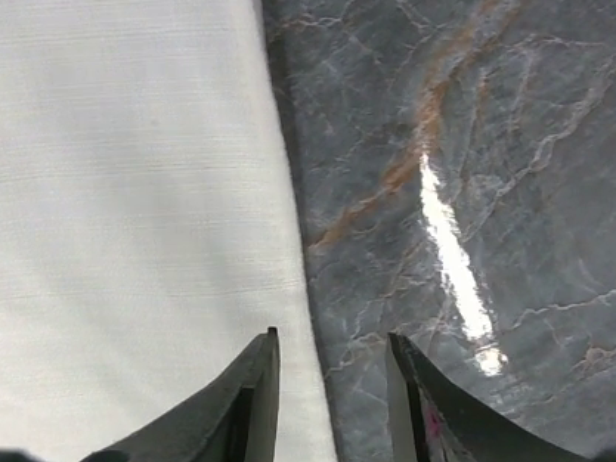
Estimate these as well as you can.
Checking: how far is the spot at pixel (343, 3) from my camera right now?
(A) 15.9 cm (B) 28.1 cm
A
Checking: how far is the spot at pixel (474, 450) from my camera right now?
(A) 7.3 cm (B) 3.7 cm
A
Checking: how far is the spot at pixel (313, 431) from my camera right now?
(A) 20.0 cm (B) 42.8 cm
A
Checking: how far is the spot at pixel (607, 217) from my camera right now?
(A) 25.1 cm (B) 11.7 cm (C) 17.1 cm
C
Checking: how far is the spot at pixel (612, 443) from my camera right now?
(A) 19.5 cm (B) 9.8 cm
A
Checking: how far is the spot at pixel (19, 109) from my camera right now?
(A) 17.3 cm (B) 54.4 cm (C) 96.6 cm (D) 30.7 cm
A
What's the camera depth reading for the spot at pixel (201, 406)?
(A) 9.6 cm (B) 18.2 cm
A
